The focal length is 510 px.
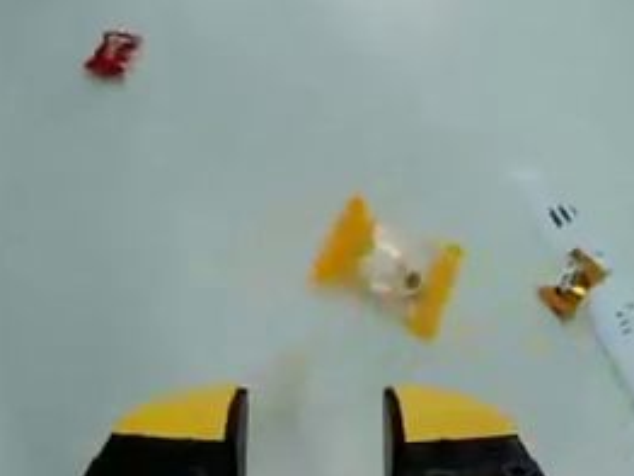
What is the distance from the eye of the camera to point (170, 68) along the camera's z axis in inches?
13.21

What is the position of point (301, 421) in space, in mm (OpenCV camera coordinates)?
(-7, 86, 227)

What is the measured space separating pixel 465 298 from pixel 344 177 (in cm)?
10.2

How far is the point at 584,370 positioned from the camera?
25.8cm

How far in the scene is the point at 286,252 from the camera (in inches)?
10.79

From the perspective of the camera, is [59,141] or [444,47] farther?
[444,47]

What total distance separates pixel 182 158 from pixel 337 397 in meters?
0.164

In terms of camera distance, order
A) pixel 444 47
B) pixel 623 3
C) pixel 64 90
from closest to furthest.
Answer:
pixel 64 90, pixel 444 47, pixel 623 3

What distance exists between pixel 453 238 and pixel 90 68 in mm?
265

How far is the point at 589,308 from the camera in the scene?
282 mm

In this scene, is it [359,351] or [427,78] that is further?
[427,78]

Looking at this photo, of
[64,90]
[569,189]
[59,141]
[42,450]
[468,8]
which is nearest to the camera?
[42,450]

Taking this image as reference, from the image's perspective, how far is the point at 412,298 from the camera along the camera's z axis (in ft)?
0.852

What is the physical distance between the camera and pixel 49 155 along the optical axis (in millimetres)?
280

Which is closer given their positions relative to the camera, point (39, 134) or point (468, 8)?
point (39, 134)

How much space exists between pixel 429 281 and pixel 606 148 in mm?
225

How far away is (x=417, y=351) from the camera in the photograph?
10.04 inches

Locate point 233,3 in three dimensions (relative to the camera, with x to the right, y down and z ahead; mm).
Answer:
(-70, -193, 389)

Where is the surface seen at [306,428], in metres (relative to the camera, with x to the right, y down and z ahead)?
(-0.005, 0.089, 0.226)

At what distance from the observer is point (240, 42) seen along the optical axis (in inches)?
14.26

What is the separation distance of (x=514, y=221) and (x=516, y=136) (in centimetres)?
8.0

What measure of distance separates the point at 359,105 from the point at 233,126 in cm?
9.0

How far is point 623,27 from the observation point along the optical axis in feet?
1.632
